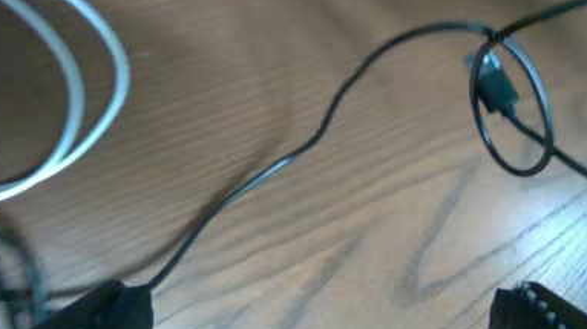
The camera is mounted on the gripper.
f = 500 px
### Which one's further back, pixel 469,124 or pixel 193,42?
Pixel 469,124.

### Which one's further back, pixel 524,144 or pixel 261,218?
Pixel 524,144.

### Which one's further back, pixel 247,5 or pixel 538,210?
Pixel 538,210.

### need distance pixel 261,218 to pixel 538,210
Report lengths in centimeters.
Roughly 22.7 cm.

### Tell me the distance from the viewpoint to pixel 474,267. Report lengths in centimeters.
Roughly 32.1 cm.

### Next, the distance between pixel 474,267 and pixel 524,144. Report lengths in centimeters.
Roughly 10.9 cm.

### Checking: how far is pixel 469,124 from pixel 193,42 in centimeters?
Roughly 19.6 cm.

